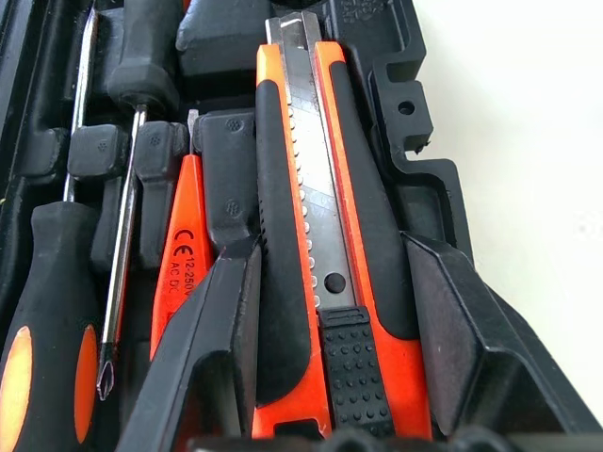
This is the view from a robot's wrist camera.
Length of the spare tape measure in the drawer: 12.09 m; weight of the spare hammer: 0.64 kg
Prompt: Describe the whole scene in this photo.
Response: A black moulded tool case holds an orange and black utility knife, screwdrivers with black handles and a slim orange tester. Two dark gripper fingers reach in on either side of the knife. A plain white surface is visible to the right of the case.

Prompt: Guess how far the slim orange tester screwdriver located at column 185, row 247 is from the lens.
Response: The distance between the lens and the slim orange tester screwdriver located at column 185, row 247 is 10.7cm.

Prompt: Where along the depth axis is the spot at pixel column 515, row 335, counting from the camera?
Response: The distance from the camera to the spot at pixel column 515, row 335 comes out to 6.3cm.

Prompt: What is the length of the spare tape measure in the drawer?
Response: 12.09 m

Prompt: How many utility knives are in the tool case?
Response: One

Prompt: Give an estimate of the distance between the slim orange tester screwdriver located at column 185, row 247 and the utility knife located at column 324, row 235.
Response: The Euclidean distance from the slim orange tester screwdriver located at column 185, row 247 to the utility knife located at column 324, row 235 measures 4.0cm.

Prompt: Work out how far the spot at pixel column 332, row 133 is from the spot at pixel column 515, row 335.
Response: As the crow flies, the spot at pixel column 332, row 133 to the spot at pixel column 515, row 335 is 7.7cm.

